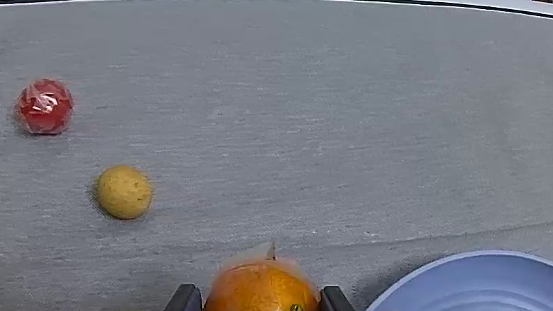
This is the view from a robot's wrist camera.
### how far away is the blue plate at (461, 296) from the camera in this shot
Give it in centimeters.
Looks like 24.1 cm.

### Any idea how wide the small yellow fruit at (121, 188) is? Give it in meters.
Around 0.029 m across.

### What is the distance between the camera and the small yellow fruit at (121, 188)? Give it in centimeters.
I'd say 24.5 cm.

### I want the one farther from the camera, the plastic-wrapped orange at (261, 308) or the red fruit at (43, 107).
The red fruit is deeper.

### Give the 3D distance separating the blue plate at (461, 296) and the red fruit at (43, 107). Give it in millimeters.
~238 mm

